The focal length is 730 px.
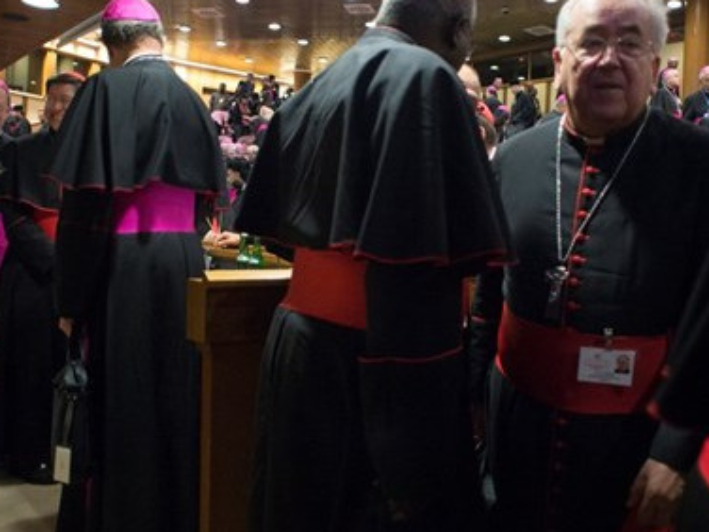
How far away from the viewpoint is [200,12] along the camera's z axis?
14225 mm

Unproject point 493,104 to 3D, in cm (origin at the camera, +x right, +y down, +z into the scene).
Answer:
(143, -166, 744)

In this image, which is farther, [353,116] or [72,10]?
[72,10]

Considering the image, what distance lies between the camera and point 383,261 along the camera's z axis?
53.9 inches

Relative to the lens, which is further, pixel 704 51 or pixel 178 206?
pixel 704 51

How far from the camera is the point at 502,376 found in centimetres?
176

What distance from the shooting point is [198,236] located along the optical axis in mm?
2732

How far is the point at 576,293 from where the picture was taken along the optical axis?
163 cm

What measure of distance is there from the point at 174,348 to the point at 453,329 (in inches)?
54.8

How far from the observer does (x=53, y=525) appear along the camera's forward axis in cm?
337

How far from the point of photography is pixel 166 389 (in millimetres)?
2551

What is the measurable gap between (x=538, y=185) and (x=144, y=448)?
1.58m

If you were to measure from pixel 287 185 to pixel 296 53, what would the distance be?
17.0 metres

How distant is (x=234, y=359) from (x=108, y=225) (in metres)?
0.81

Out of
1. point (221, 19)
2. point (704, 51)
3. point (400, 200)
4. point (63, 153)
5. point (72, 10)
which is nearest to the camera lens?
point (400, 200)

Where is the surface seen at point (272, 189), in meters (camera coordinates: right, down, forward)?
(-0.20, -0.19, 1.79)

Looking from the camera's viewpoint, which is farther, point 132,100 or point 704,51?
point 704,51

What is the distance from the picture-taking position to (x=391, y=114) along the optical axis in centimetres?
142

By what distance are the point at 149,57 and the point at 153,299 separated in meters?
0.87

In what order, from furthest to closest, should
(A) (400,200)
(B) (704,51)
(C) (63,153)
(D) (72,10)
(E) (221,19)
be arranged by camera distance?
(E) (221,19)
(B) (704,51)
(D) (72,10)
(C) (63,153)
(A) (400,200)

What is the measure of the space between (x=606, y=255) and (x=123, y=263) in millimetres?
1583

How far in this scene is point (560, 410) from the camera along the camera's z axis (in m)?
1.59

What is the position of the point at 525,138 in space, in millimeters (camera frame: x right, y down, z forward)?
(455, -340, 1930)
